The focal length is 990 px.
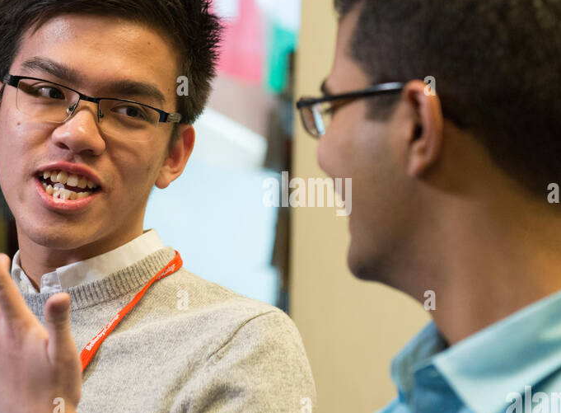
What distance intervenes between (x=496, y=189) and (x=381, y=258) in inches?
4.9

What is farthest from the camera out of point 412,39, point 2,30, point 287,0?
point 287,0

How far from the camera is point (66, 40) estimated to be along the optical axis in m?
1.43

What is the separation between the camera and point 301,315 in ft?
9.92

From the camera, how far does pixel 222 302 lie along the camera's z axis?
1.43 m

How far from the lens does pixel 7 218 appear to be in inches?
211

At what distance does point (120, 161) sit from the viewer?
1.40 m

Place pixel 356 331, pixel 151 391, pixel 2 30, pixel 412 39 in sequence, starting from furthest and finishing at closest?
1. pixel 356 331
2. pixel 2 30
3. pixel 151 391
4. pixel 412 39

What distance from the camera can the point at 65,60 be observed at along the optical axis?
1.40 metres

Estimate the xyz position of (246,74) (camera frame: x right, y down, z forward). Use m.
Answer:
(-0.21, -0.82, 6.19)

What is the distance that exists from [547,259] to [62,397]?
0.49 metres

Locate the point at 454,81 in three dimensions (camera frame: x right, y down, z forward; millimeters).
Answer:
(149, -107, 842)

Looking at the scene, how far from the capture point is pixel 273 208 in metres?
4.64

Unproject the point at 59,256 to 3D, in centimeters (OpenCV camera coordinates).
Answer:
(-32, 7, 145)

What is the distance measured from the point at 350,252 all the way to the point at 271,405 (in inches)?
15.5

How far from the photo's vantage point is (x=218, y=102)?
5.90 m

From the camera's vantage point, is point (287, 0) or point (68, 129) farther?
point (287, 0)

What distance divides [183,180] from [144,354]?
444cm

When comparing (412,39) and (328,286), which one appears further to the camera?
(328,286)

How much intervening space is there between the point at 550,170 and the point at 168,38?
80 centimetres

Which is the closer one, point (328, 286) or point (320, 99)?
point (320, 99)

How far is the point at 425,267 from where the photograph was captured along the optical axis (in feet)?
2.85

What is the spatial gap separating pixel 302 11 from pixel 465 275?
93.0 inches
